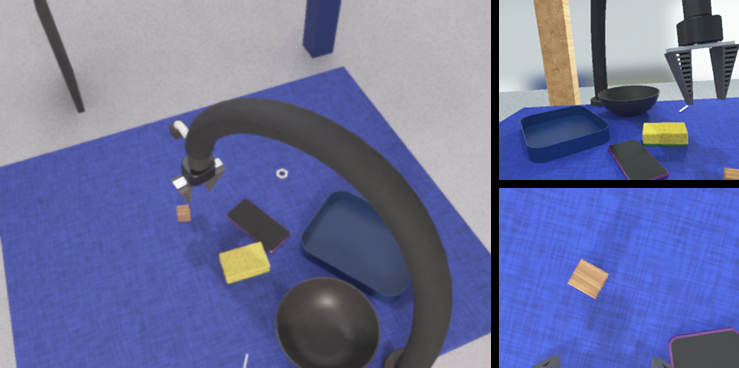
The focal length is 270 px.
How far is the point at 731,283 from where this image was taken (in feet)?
0.877

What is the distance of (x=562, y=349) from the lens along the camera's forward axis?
26.6 centimetres

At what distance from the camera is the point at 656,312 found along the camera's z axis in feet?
0.875

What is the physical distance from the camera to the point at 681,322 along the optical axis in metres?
0.267

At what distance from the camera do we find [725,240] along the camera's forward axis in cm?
26.7

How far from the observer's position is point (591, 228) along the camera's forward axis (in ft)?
0.873

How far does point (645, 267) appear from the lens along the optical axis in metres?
0.267

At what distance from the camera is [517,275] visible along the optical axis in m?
0.265

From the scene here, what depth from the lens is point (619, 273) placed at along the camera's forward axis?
0.874 feet
